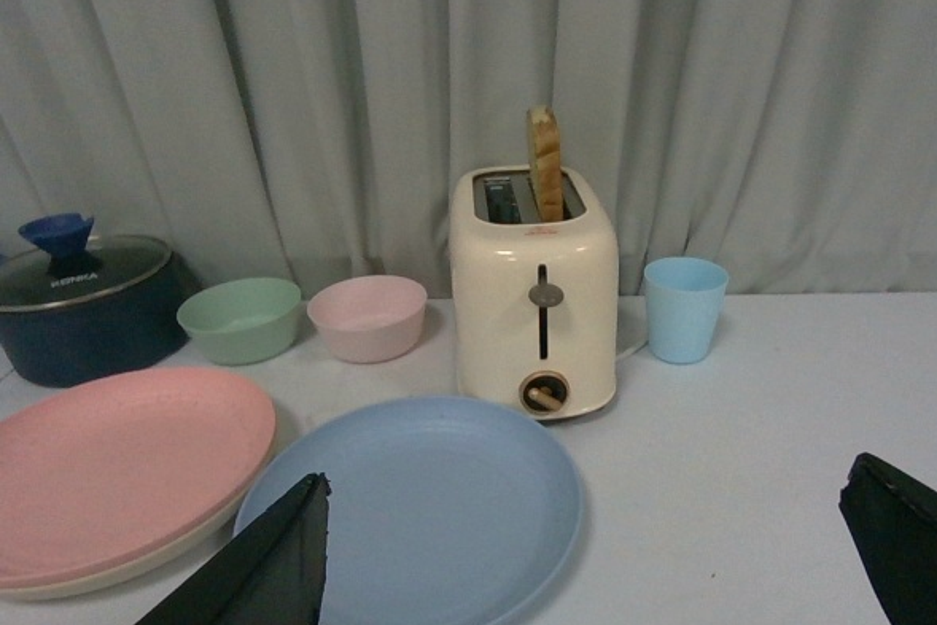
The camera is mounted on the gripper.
1. What is the blue plate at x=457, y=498's position relative to the fingertips, in the tool frame? (Unit: metres) A rough figure will do.
0.05 metres to the left, then 0.26 metres down, then 0.26 metres forward
